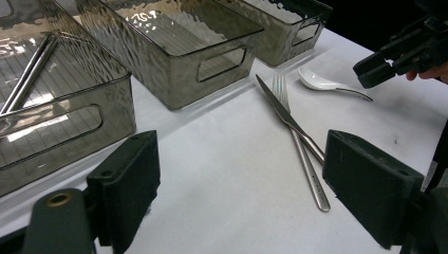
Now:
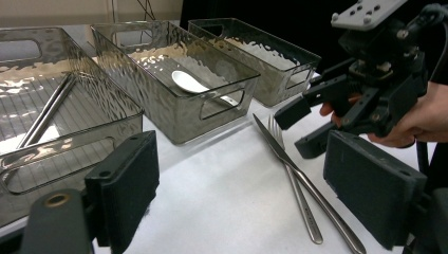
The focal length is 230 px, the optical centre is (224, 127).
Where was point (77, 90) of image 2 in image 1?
[60, 53]
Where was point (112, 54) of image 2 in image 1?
[95, 10]
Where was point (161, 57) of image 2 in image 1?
[152, 13]
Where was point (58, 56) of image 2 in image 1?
[33, 14]
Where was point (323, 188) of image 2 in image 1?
hidden
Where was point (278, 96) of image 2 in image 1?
[283, 55]
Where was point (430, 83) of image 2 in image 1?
out of view
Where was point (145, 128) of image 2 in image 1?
[135, 93]
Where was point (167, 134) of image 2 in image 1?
[161, 100]
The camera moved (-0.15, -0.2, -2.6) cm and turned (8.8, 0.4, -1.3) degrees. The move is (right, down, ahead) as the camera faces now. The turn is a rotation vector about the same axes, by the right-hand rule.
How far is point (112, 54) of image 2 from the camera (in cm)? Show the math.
Match in image 1: (95, 10)
Lens distortion: small
Corrected for the turn = (95, 10) rotated by (-8.8, -0.4, 1.3) degrees = (103, 49)
Parallax in x = 103 - 112 = -9 px, too small to triangulate
Depth by eye ~ 35.8 cm
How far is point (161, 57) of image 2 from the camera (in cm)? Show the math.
Match in image 1: (152, 13)
Lens distortion: small
Corrected for the turn = (152, 13) rotated by (-8.8, -0.4, 1.3) degrees = (157, 53)
Parallax in x = 157 - 161 = -4 px, too small to triangulate
Depth by eye ~ 50.1 cm
